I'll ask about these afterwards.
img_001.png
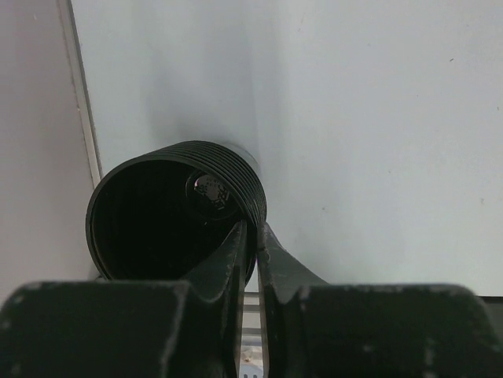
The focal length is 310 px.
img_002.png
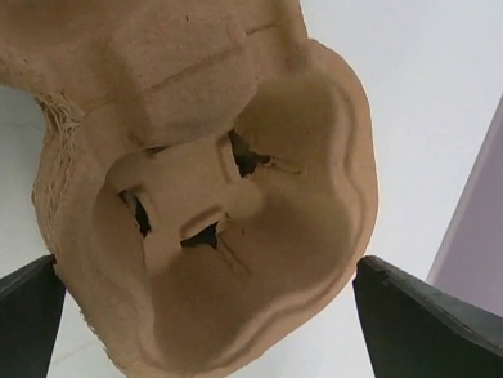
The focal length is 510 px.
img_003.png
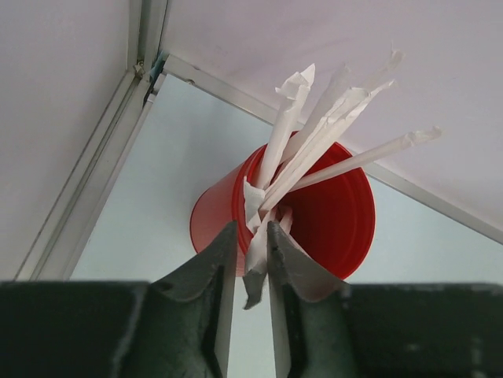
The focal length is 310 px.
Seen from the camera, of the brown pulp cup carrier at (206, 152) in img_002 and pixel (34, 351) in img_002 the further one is the brown pulp cup carrier at (206, 152) in img_002.
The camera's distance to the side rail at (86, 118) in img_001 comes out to 295 mm.
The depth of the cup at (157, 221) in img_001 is 208 mm.
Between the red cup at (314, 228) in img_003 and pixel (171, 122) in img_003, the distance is 187 mm.
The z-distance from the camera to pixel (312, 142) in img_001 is 273 mm.
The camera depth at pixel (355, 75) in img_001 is 254 mm.
